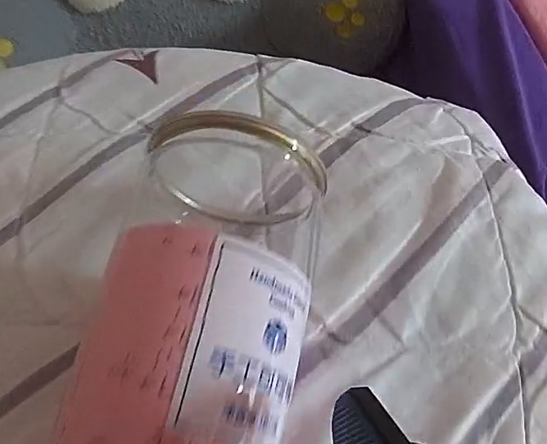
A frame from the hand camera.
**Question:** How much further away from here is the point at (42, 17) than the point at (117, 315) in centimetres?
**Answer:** 45.5

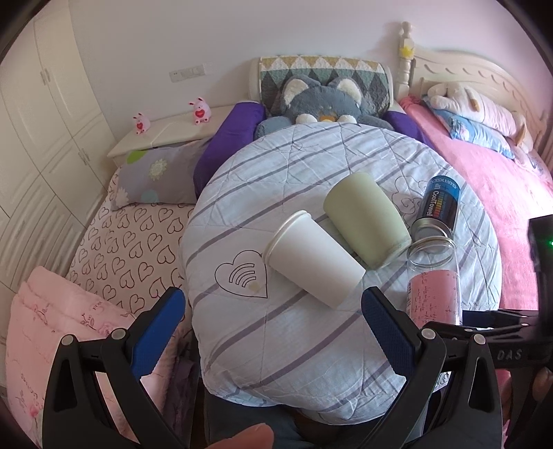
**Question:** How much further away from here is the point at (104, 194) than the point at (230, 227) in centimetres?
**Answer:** 111.6

